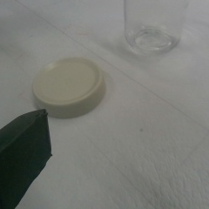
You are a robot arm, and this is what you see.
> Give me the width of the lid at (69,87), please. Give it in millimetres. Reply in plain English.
77 millimetres or so.
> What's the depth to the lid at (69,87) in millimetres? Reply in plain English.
Looks like 211 millimetres.
